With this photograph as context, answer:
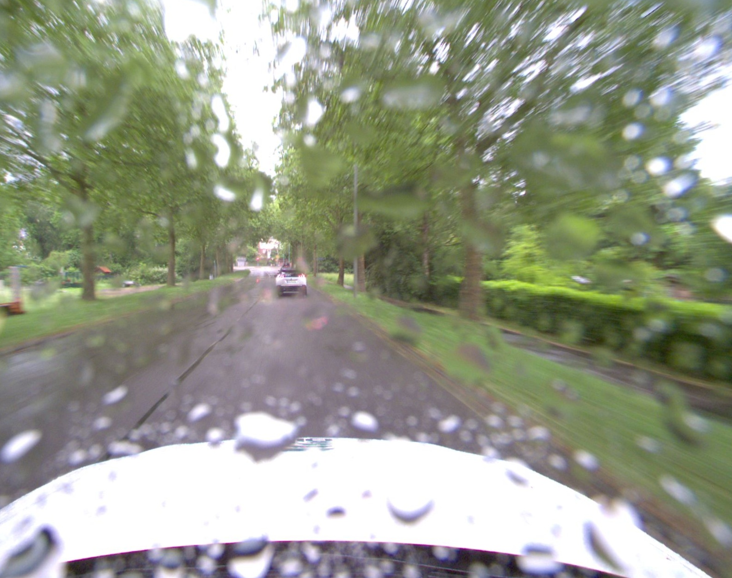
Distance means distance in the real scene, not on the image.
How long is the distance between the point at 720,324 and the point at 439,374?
375 inches

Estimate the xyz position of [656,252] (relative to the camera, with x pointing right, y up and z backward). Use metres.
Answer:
(19.76, 2.61, -35.46)

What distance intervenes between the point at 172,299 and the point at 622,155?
1795 centimetres

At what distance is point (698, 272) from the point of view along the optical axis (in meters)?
20.1

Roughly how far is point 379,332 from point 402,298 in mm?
28994

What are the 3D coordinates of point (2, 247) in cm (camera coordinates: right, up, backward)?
(-3574, 392, -3843)

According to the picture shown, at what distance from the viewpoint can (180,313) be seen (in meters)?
14.1

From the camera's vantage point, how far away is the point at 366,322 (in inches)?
492

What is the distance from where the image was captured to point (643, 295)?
625 inches

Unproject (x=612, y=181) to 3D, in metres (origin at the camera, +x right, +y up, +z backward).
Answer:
(7.86, 3.55, -16.29)

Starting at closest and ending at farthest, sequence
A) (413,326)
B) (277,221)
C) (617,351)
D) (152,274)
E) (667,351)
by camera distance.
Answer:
(413,326), (667,351), (617,351), (152,274), (277,221)

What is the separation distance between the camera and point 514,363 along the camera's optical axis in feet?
22.7

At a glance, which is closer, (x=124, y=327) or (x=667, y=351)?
(x=124, y=327)

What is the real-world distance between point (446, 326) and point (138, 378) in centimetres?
719

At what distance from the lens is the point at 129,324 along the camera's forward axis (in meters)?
11.3

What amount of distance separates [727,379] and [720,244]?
8923 millimetres

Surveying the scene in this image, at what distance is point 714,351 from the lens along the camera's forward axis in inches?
509

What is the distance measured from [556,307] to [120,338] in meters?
16.6

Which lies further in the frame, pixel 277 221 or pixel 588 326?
pixel 277 221

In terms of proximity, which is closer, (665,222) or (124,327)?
(124,327)

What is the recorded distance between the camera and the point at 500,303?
80.7 feet

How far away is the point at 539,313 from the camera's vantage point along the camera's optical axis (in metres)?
21.0

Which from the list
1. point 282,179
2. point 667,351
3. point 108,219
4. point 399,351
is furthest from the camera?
point 108,219
